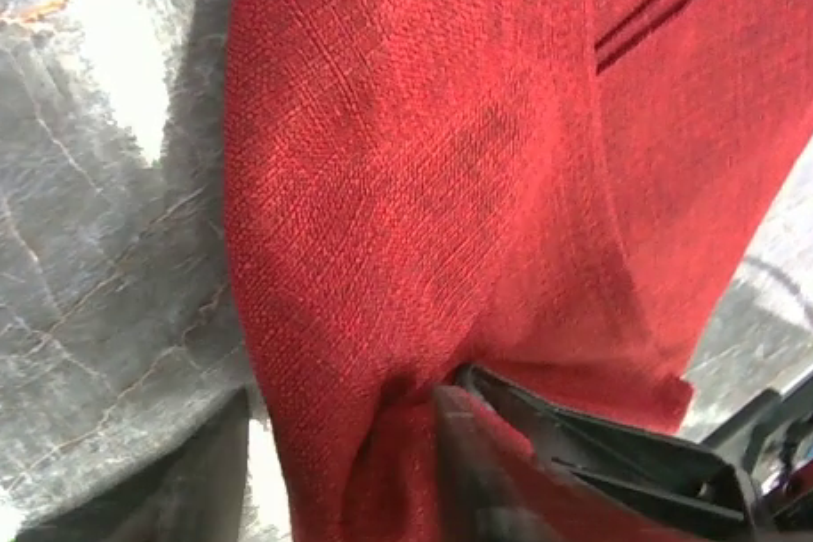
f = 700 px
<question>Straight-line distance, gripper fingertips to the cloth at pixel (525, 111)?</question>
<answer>8.0 cm.</answer>
